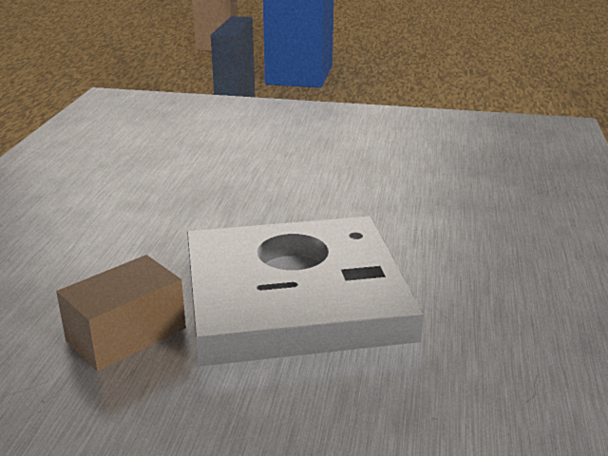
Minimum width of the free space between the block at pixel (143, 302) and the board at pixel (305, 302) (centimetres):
0.5
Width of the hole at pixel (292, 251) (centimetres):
4.4
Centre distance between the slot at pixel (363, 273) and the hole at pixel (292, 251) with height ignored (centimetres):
4.9
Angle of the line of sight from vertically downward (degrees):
61
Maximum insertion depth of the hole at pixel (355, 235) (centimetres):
0.4
